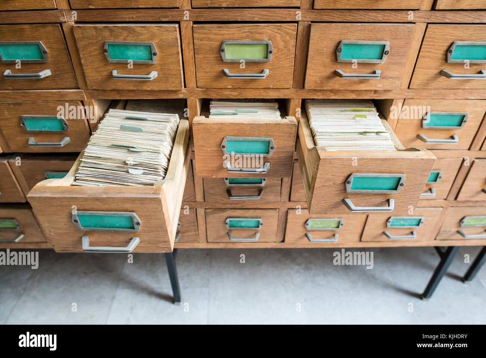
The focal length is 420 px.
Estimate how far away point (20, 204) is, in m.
0.84
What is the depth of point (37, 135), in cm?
74.7
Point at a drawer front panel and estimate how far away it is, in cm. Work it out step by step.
Position in the image: (356, 55)
Edges: (307, 62), (408, 49)
Size in the image = √((408 − 307)² + (62 − 49)²) = 102 px
Real size ≈ 16.1 cm
Distance from the camera = focal length × real size ÷ size in the image = 420 × 16.1 ÷ 102 = 66.3 cm
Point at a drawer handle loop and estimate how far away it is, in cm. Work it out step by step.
Position in the image: (108, 248)
Edges: (82, 246), (136, 246)
Size in the image = 136 − 82 = 54 px
Real size ≈ 7.6 cm
Distance from the camera = focal length × real size ÷ size in the image = 420 × 7.6 ÷ 54 = 59.1 cm
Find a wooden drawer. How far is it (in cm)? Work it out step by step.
Position in the image: (115, 201)
Edges: (40, 224), (182, 193)
Size in the image = √((182 − 40)² + (224 − 193)²) = 145 px
Real size ≈ 20.1 cm
Distance from the camera = focal length × real size ÷ size in the image = 420 × 20.1 ÷ 145 = 58.2 cm
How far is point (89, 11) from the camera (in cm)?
63.7
